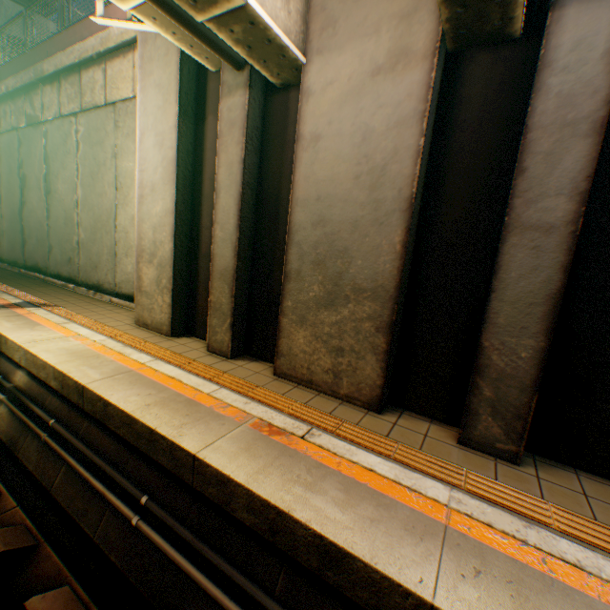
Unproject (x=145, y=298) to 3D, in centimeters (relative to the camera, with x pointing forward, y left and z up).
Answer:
(605, 317, 12)

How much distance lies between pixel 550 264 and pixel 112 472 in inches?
188

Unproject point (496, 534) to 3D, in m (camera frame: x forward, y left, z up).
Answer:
(2.23, -1.40, -1.67)

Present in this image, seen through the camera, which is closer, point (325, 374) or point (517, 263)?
point (517, 263)

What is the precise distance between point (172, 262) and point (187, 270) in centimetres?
32

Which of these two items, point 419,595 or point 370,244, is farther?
point 370,244

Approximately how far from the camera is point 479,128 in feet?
10.6

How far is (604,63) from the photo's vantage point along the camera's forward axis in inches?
97.0

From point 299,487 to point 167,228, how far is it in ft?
15.8

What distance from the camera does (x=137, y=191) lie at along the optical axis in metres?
5.86

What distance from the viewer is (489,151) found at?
3221 mm

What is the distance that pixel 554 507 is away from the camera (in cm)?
252

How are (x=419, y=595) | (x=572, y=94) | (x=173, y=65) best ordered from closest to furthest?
(x=419, y=595) → (x=572, y=94) → (x=173, y=65)

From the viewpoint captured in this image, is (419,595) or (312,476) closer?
(419,595)

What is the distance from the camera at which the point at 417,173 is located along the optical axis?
3.28 metres

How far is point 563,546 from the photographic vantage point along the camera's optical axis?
7.13 feet

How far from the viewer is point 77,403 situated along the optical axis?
386 cm

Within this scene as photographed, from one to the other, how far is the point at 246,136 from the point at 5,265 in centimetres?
1306

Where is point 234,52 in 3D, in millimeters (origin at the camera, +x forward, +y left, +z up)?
(4113, 945, 3400)

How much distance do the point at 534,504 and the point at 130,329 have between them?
21.2ft

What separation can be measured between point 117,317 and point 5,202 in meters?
9.69

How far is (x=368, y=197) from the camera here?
11.7ft

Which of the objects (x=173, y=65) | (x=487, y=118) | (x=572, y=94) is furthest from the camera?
(x=173, y=65)
